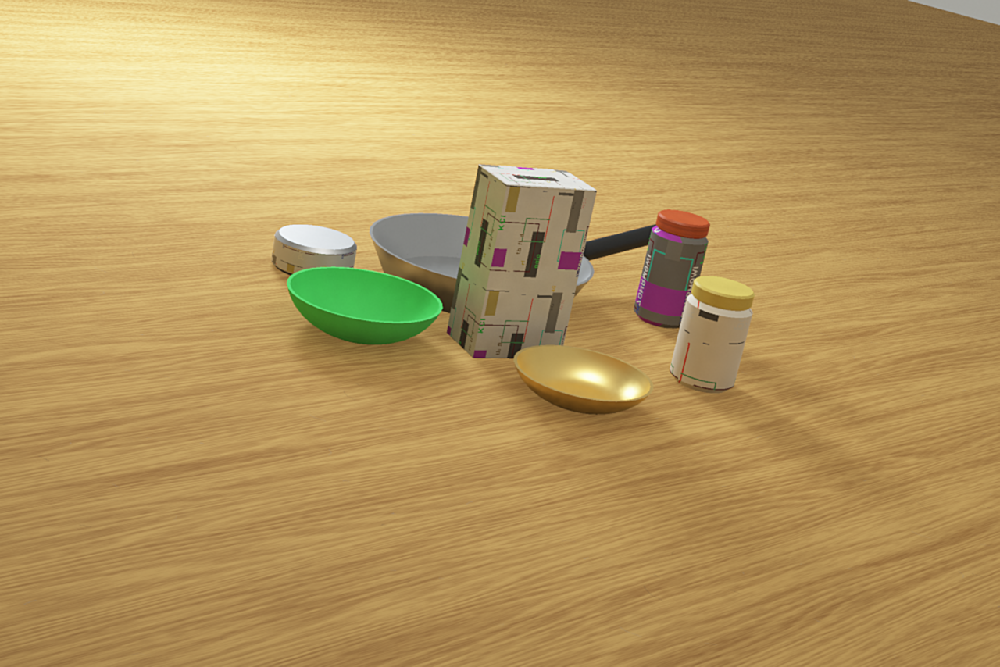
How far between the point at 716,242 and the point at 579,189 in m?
0.635

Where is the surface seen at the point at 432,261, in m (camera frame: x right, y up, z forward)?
(-0.074, 0.079, 1.711)

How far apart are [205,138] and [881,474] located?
1.048m

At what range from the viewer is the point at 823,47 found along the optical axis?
4.241 metres

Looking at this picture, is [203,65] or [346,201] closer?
[346,201]

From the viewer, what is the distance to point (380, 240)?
1.656 m

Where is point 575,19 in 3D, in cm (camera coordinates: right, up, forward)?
(18.3, 76.3, 380.7)

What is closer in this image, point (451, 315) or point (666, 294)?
point (451, 315)

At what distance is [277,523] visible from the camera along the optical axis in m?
1.081

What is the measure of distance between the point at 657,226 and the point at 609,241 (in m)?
0.112

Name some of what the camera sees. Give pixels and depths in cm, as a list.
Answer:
- jar (712,334): 146.9 cm
- box (519,260): 144.1 cm

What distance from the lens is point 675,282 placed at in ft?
5.363

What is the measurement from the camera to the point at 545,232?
4.730ft

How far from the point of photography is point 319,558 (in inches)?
41.22

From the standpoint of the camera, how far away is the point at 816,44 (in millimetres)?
4261

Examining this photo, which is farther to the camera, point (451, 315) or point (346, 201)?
point (346, 201)

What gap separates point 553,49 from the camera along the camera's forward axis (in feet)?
10.839

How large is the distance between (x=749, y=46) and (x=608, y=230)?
211.7 cm
